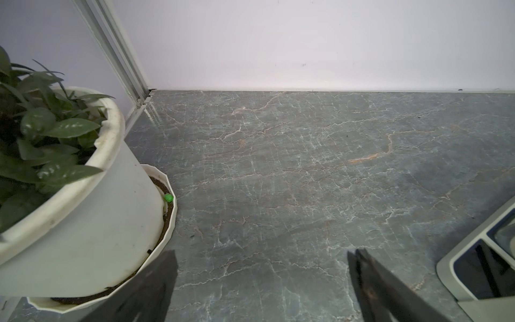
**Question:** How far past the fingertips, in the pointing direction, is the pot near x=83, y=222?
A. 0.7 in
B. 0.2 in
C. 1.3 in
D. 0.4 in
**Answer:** C. 1.3 in

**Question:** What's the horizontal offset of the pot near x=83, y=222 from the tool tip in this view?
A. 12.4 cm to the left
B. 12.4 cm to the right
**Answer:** A. 12.4 cm to the left

